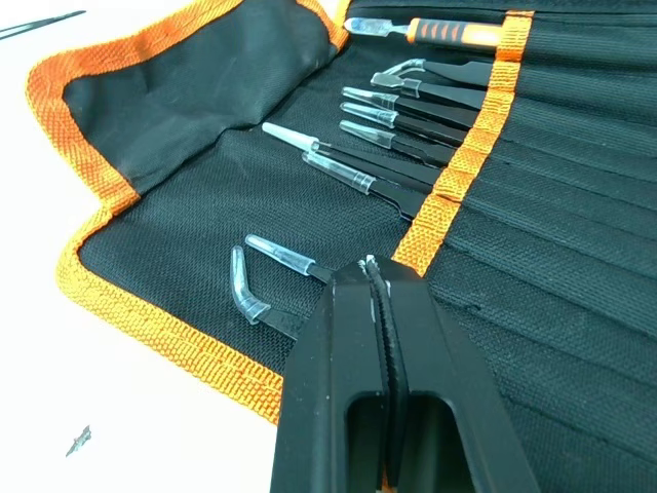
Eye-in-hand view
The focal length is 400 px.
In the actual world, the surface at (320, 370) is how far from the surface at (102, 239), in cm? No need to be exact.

around 9 centimetres

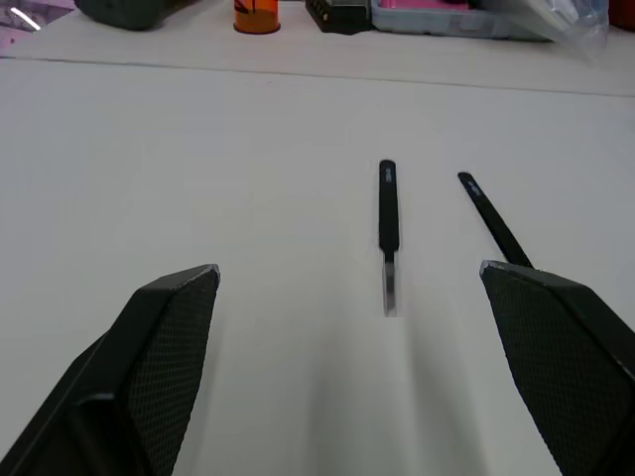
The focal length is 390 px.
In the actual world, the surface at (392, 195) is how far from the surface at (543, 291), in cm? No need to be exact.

around 13 centimetres

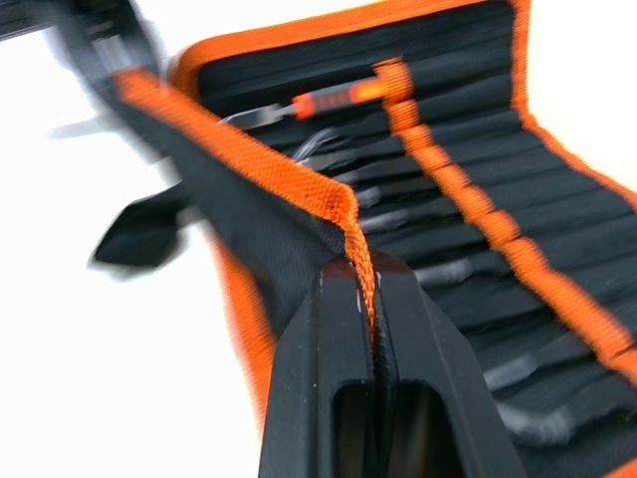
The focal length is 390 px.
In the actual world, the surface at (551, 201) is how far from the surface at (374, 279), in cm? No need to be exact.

around 13 centimetres

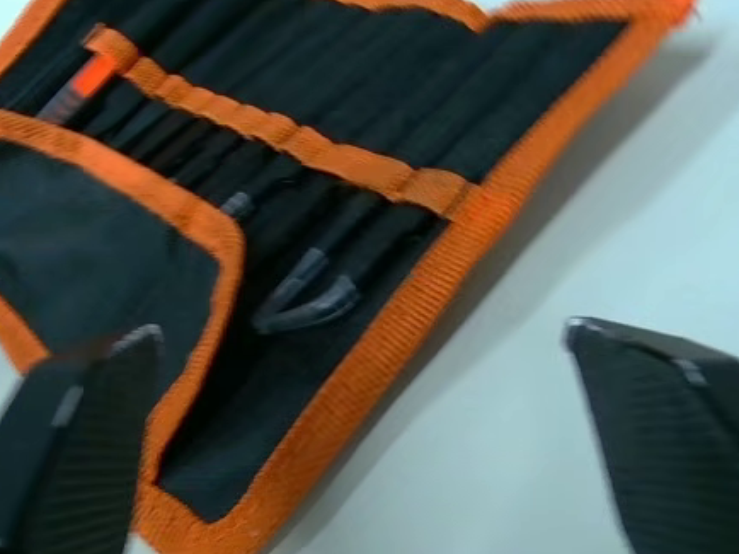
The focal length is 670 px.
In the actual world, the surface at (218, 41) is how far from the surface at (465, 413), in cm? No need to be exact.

around 17 centimetres

